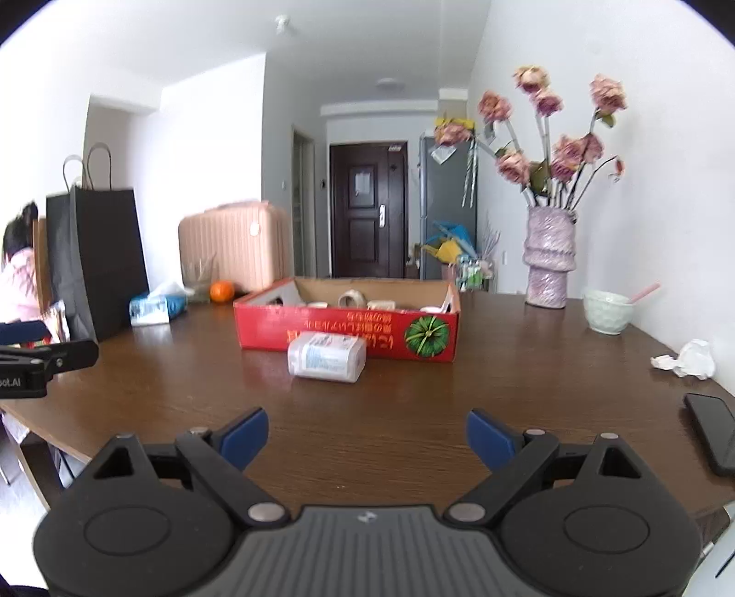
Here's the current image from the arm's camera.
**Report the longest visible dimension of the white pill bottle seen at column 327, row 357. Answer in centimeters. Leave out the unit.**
9.5

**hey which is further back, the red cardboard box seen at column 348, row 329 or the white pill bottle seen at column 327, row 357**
red cardboard box

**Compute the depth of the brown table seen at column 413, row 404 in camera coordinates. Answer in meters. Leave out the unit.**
0.349

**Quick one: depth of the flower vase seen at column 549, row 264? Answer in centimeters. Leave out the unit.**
69.1

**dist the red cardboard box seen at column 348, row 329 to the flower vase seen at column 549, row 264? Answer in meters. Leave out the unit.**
0.518

